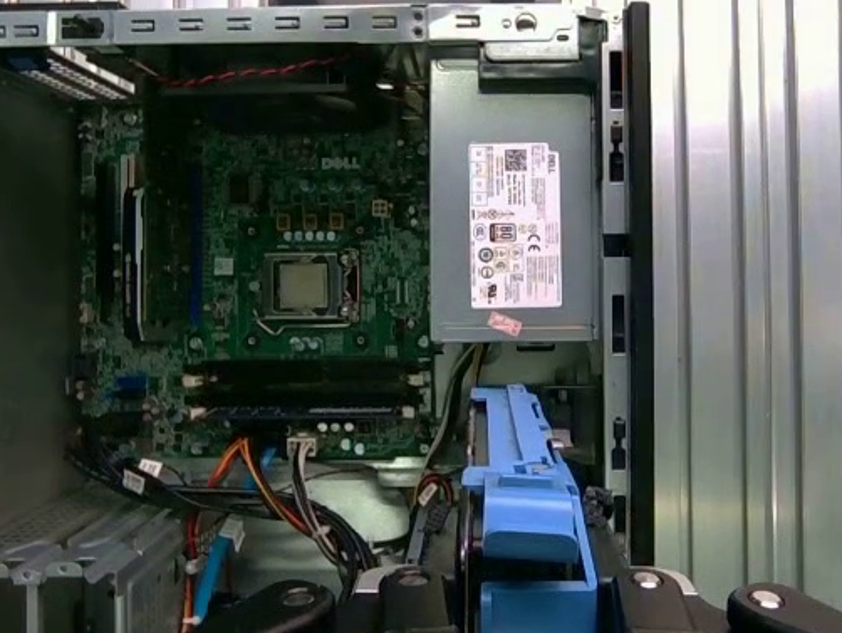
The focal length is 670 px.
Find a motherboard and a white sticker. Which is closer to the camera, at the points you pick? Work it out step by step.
Motherboard: at (254, 256), depth ≈ 45.3 cm
White sticker: at (515, 212), depth ≈ 31.2 cm
Comparison: 31.2 < 45.3
Closer to the camera: white sticker
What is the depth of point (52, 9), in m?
0.302
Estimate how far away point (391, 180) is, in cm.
45.4
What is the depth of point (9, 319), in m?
0.384
